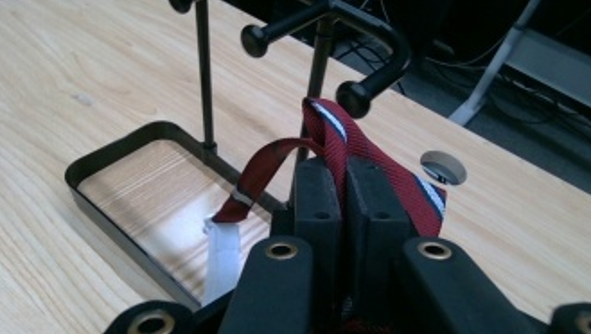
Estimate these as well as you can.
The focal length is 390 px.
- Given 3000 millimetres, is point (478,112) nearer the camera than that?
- yes
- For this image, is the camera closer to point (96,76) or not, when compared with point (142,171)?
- no
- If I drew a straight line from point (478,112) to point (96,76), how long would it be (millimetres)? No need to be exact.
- 1585 millimetres
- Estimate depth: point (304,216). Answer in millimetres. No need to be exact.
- 78 millimetres
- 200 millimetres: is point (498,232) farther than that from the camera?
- yes
